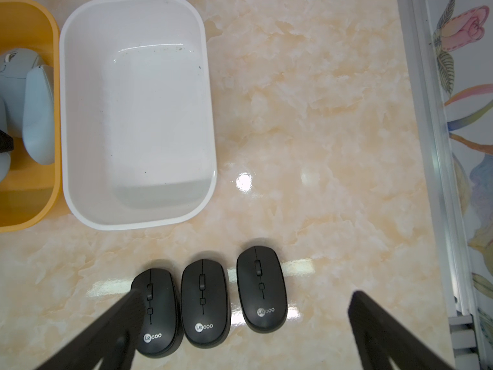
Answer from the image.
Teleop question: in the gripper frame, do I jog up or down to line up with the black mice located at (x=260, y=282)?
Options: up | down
down
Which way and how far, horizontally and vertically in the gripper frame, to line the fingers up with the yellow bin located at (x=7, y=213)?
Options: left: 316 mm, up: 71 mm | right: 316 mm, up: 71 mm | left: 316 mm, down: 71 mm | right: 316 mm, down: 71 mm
left: 316 mm, down: 71 mm
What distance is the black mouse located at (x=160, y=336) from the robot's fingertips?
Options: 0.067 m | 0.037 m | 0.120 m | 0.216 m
0.216 m
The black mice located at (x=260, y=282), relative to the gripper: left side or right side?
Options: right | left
right
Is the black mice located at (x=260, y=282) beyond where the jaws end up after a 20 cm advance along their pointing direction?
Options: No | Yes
No
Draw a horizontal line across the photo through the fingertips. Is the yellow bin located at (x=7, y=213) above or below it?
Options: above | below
above
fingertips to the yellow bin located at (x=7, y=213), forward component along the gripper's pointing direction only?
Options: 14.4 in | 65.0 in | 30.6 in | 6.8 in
6.8 in
